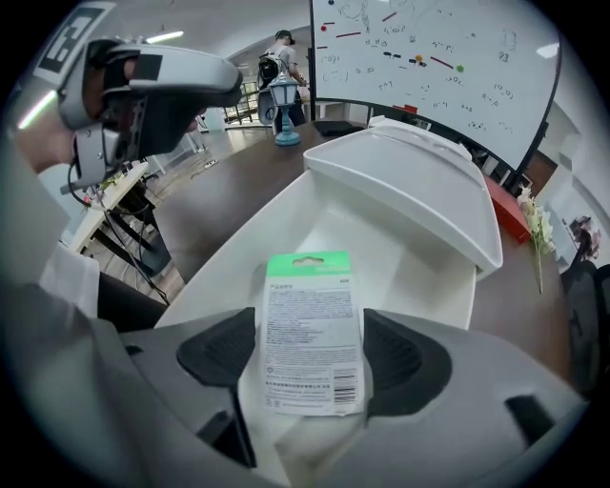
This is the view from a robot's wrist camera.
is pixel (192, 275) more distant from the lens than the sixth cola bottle Not in this picture.
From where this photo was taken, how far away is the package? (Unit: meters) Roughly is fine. 0.09
